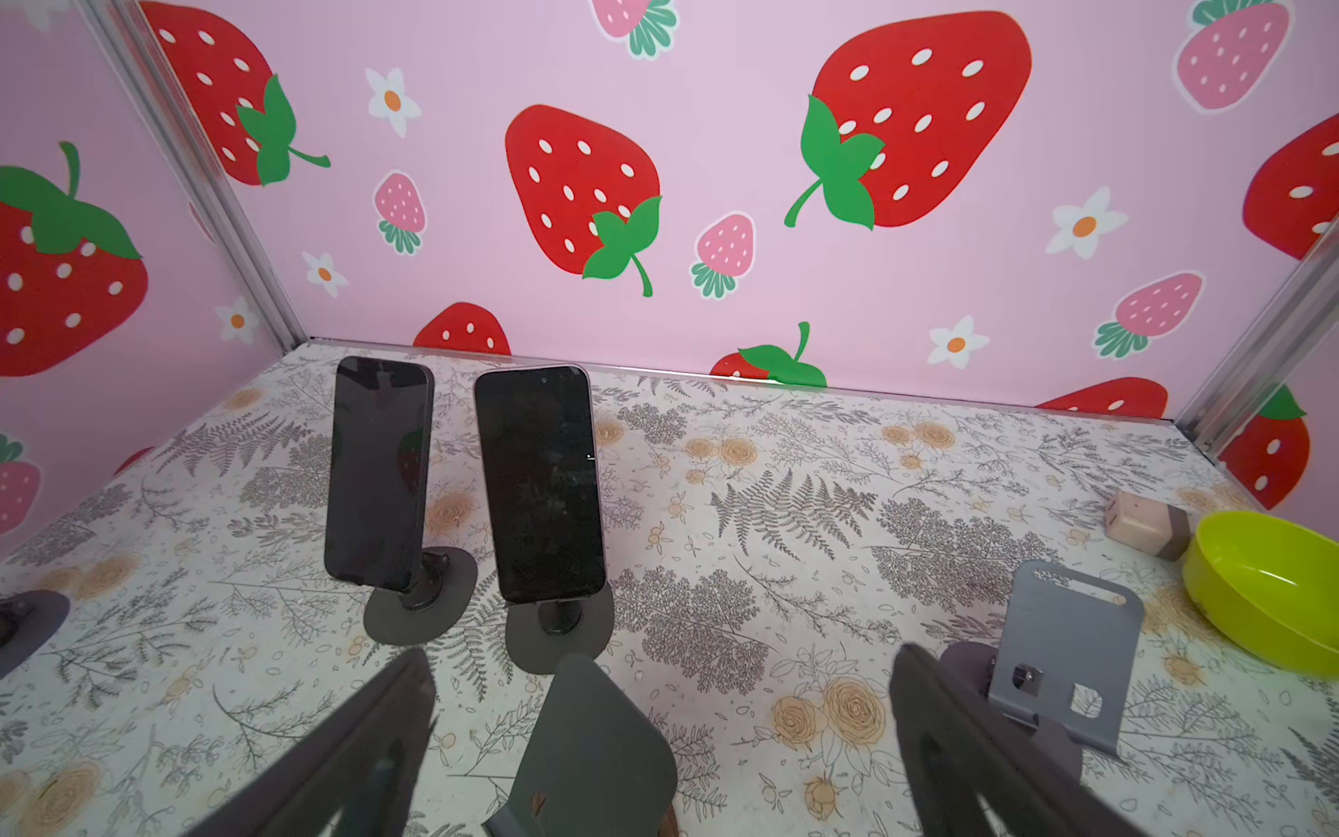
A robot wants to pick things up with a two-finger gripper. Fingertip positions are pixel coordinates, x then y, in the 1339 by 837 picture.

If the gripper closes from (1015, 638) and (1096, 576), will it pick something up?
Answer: No

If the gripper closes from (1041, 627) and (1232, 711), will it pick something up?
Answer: No

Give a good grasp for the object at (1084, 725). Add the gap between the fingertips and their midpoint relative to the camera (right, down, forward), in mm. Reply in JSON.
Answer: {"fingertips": [[977, 624], [1150, 649]], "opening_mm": 88, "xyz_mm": [227, 122, 265]}

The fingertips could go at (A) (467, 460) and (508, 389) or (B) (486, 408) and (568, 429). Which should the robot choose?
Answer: A

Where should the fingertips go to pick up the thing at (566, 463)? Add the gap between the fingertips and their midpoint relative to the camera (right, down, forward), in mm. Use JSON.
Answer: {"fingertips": [[469, 418], [608, 419]], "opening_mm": 89, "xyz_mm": [-77, 7, 297]}

